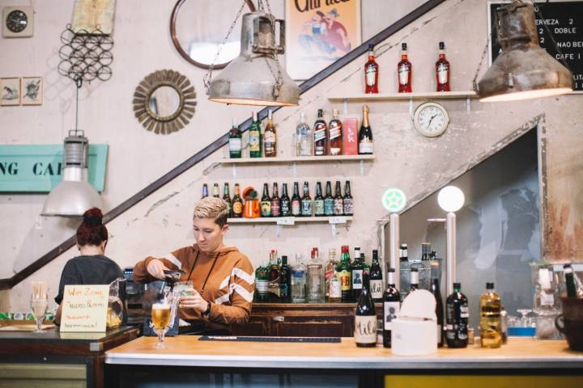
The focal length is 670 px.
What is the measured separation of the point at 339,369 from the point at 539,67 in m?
1.56

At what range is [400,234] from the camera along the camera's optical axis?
21.7 feet

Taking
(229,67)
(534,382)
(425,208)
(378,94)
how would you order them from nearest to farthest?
(534,382) → (229,67) → (378,94) → (425,208)

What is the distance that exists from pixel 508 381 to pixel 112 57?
4670 mm

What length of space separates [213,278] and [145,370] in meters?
0.87

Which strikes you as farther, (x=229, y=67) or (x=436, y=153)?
(x=436, y=153)

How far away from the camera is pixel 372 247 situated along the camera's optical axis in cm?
530

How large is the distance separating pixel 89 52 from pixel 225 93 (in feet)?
11.5

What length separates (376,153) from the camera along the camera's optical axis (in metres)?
5.30

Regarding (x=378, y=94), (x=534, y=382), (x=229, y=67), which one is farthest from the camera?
(x=378, y=94)

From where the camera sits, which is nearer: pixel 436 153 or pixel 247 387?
pixel 247 387

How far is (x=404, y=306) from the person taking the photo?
274 centimetres

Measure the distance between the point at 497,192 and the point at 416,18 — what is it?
84.2 inches

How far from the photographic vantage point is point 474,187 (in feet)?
21.6

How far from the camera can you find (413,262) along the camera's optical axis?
455 cm

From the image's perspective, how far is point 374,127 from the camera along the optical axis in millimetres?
5301

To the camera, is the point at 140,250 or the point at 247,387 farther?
the point at 140,250

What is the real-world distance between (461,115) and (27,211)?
3.89 meters

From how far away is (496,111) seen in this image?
5.21 m

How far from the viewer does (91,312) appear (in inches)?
116

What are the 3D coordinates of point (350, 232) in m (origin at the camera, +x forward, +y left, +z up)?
(5.33, -0.46, -0.30)

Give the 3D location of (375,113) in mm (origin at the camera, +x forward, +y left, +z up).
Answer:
(5301, -658, 633)

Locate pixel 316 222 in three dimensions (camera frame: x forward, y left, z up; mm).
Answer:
(5395, -197, -230)
